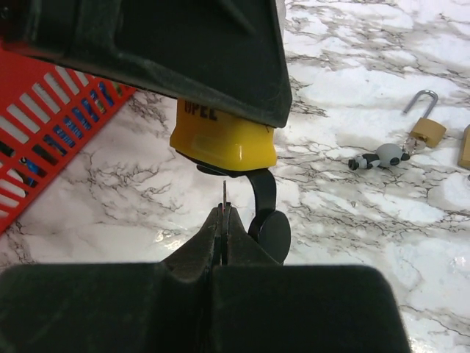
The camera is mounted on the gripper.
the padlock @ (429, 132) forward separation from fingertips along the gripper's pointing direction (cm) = 16
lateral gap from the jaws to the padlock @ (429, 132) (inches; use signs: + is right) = +9
